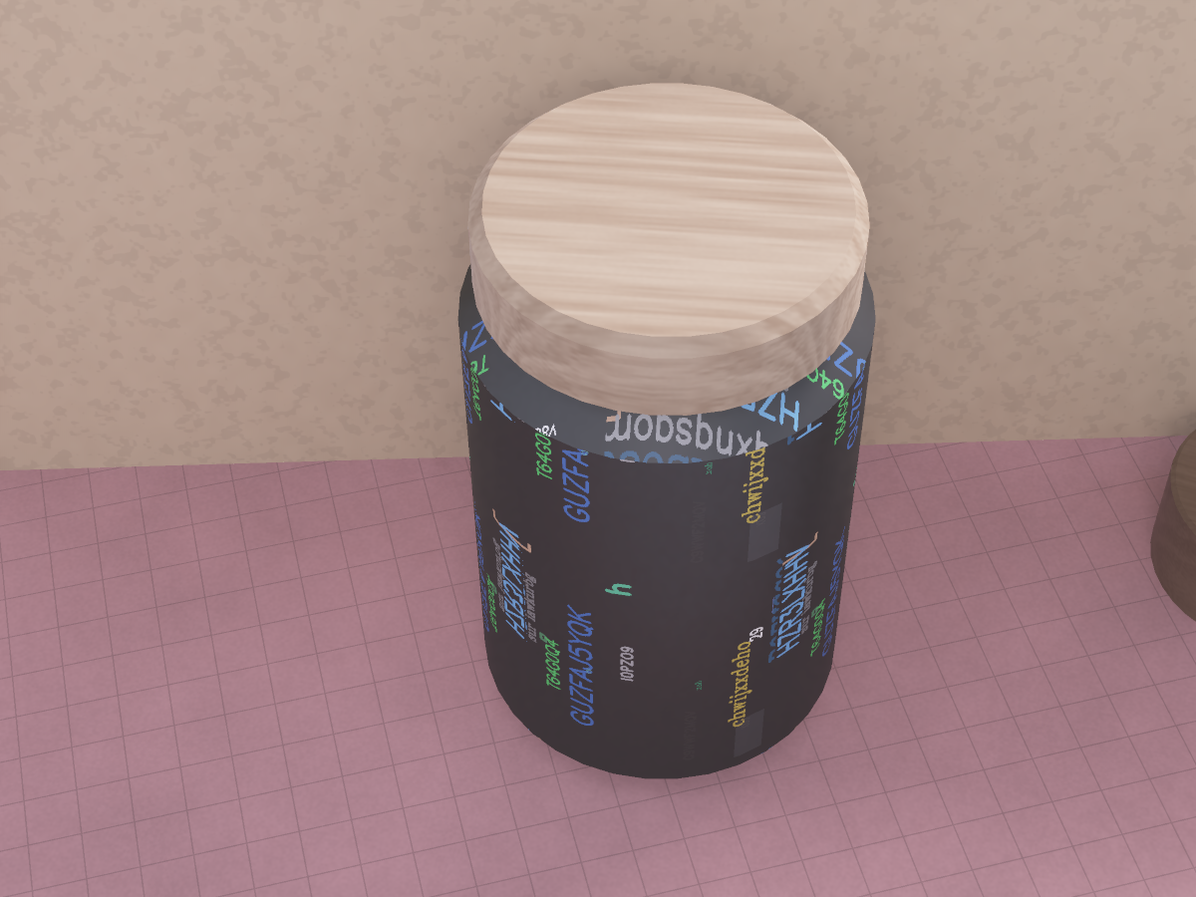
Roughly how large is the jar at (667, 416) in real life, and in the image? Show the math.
Actual size ~ 11.2 cm
Opposite edges: (667, 84), (667, 777)
Size in the image = 777 - 84 = 693 px
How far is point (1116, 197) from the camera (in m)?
0.358
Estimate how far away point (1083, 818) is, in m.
0.350
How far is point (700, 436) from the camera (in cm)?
29.0
